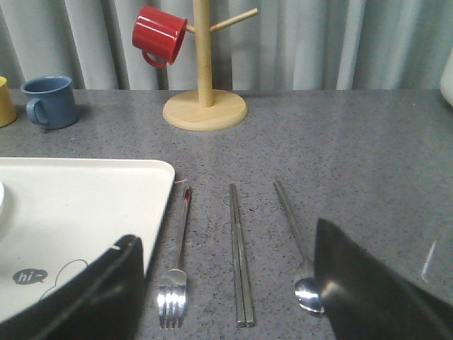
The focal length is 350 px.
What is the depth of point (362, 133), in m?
0.54
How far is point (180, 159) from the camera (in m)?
0.49
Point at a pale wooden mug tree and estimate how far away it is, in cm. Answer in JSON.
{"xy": [204, 85], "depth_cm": 59.5}
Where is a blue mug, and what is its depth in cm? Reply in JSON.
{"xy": [50, 101], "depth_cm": 54.6}
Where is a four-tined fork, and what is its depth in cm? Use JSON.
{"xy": [176, 262], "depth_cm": 34.0}
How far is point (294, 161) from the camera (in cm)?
48.5
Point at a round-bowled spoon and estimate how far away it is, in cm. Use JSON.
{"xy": [308, 288], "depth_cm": 31.6}
